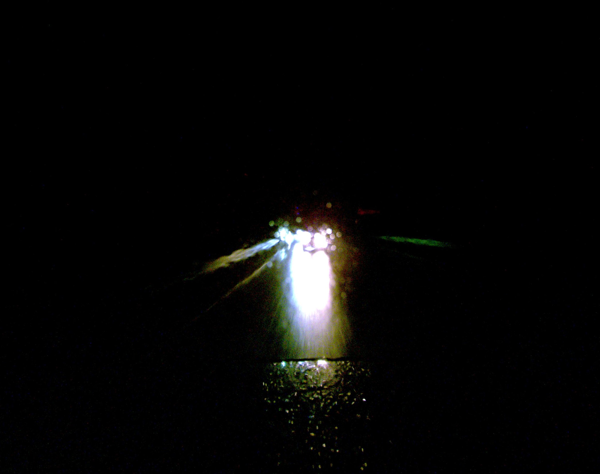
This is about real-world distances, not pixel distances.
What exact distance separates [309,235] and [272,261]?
621 centimetres

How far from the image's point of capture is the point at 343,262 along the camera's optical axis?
12.2 meters

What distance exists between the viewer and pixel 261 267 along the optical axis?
37.8 ft

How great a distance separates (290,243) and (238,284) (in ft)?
74.0

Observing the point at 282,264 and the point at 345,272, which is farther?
the point at 282,264

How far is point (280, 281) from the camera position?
27.9 feet

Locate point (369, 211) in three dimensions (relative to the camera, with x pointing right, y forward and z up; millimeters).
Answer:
(19995, 72191, 7335)

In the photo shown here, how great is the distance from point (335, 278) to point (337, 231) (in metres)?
66.0

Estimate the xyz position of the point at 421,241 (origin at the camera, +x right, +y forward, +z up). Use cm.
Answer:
(739, 1508, -28)

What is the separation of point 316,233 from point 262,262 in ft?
33.0

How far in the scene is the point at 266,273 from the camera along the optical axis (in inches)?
396

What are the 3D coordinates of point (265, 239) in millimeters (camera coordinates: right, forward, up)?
(-5691, 42464, -351)

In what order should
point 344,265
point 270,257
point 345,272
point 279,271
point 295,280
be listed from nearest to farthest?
1. point 295,280
2. point 345,272
3. point 279,271
4. point 344,265
5. point 270,257

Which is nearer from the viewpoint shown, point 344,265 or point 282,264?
point 344,265

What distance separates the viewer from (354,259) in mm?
13520

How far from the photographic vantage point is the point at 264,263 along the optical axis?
41.3 ft

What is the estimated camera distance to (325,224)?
2029 cm

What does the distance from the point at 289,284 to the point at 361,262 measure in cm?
512

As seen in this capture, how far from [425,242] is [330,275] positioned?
8.27 metres

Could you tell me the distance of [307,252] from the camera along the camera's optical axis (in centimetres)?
1940

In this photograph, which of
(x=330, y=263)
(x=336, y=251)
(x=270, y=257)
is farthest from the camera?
(x=336, y=251)

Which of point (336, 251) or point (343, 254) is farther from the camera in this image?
point (336, 251)

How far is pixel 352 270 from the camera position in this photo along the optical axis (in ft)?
32.7
